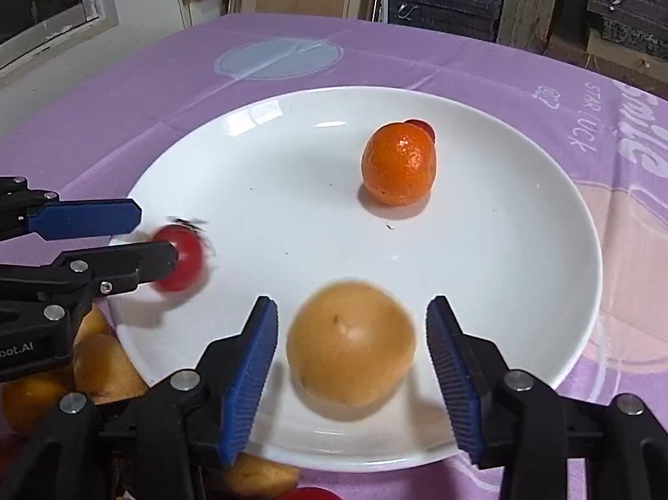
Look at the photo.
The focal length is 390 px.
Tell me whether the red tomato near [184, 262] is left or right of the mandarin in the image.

left

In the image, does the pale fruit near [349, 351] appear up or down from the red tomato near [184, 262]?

down

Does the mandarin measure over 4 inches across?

No

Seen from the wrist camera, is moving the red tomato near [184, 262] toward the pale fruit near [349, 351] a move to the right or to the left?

right

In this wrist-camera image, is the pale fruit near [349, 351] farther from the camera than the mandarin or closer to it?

closer

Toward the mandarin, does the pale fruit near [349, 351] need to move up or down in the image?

up

